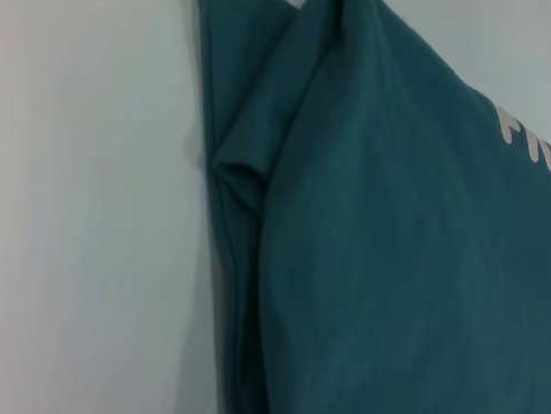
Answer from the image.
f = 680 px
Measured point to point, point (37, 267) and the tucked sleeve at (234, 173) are 8.7 cm apart.
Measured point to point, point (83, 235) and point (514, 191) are 30.2 cm apart.
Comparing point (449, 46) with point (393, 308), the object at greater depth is point (449, 46).
